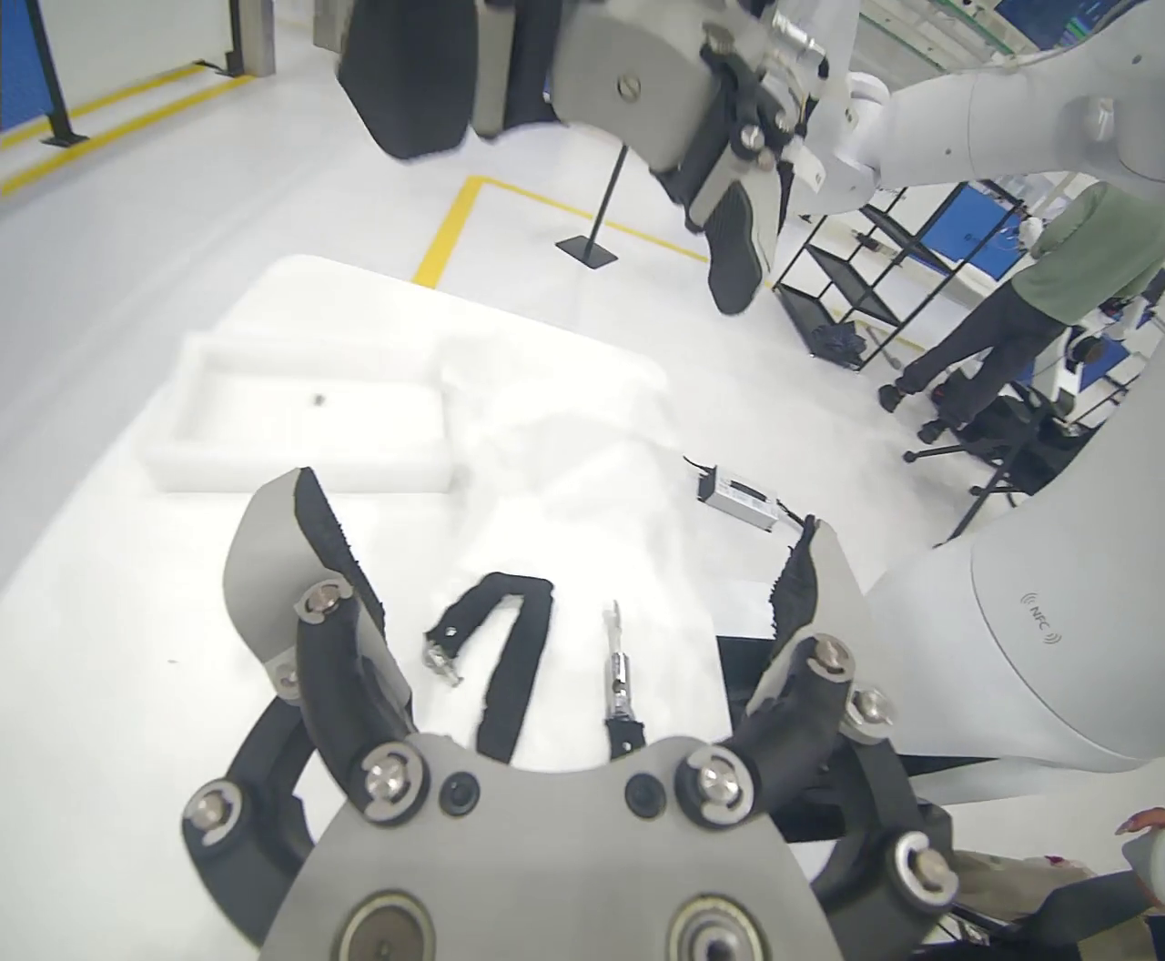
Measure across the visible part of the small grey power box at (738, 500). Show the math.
Actual span ≈ 29.2 cm
Opposite edges: (700, 478), (776, 522)
Apparent span = √((776 - 700)² + (522 - 478)²) = 88 px
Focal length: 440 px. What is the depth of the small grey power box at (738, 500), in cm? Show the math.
Distance = focal length · actual span / apparent span = 440 · 29.2 / 88 = 146.0 cm
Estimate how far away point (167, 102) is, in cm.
212.2
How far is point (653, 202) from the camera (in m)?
3.31
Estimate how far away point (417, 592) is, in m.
0.38
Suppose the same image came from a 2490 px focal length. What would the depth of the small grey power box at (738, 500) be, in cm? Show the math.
Distance = focal length · actual span / apparent span = 2490 · 29.2 / 88 = 826.2 cm
